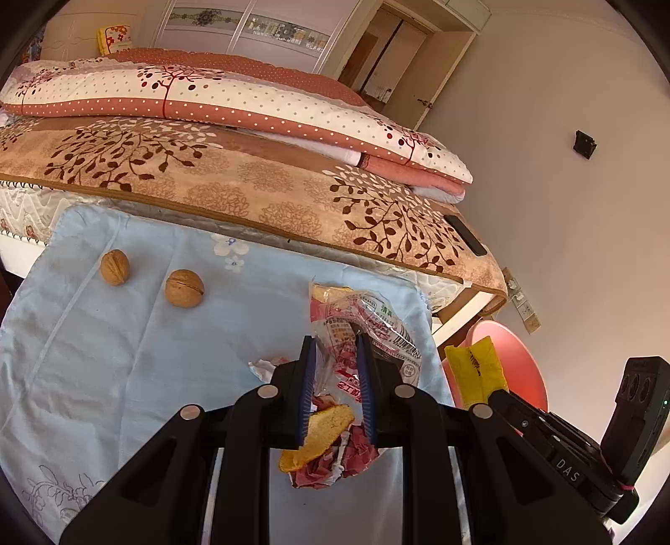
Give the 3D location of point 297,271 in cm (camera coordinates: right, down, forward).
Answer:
(-4.7, -0.7, 30.9)

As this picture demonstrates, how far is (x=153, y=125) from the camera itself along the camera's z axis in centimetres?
38.0

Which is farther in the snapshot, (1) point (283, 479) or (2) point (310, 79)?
(2) point (310, 79)

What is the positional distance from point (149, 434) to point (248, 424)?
155 mm

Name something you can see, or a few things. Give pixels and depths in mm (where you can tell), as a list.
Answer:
- clear printed wrapper (369, 330)
- pale blue cloth (125, 377): 145 mm

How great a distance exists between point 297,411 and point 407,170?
68.5cm

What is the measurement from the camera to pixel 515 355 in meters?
0.387

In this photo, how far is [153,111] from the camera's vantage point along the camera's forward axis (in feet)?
1.248

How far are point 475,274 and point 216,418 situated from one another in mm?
641

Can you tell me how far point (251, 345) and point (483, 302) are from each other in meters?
0.680

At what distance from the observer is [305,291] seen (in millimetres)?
298

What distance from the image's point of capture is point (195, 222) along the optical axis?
35.0 cm

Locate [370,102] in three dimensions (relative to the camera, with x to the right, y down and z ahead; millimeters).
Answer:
(474, -2379, 2917)

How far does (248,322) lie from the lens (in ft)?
0.789

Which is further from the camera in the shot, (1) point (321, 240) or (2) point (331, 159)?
(2) point (331, 159)

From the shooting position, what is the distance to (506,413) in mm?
140

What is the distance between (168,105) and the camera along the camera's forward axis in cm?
38.4
